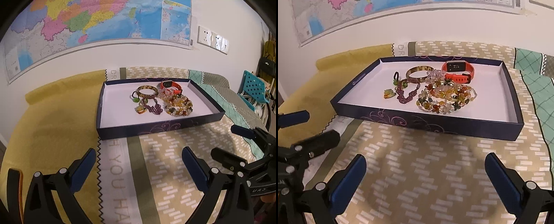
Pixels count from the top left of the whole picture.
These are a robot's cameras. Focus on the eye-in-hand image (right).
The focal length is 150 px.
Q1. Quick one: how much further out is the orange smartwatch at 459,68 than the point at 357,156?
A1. 0.189 m

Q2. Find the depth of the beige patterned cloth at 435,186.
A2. 0.134 m

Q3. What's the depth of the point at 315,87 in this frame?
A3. 0.391 m

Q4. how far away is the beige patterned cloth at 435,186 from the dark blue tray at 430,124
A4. 0.076 m

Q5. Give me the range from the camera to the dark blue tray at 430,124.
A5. 0.180 m

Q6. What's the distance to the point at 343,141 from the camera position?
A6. 0.201 m

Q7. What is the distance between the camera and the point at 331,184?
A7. 0.069 m

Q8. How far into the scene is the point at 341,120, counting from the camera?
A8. 0.239 m

